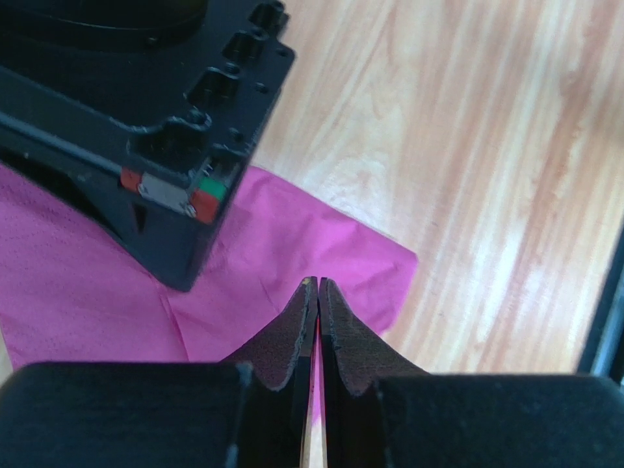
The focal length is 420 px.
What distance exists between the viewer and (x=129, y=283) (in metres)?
0.169

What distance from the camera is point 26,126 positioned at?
82mm

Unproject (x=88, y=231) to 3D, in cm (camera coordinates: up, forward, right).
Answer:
(0.1, 16.5, -8.7)

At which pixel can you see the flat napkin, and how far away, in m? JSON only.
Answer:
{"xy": [75, 292], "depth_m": 0.165}

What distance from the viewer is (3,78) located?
7.2cm

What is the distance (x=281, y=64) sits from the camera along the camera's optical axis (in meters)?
0.111

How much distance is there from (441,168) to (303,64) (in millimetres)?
85

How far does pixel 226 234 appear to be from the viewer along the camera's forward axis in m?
0.180

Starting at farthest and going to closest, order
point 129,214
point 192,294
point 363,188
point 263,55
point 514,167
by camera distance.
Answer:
point 514,167 → point 363,188 → point 192,294 → point 129,214 → point 263,55

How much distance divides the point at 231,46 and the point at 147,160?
40 mm

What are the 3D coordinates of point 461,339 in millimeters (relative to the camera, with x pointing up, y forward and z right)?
(-56, 221, 79)

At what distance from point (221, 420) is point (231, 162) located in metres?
0.068

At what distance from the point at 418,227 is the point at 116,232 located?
0.451ft

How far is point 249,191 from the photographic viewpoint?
18.2cm

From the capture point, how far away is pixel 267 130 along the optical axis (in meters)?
0.186

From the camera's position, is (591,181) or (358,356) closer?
(358,356)

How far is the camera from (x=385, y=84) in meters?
0.204

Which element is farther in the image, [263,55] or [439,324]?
[439,324]
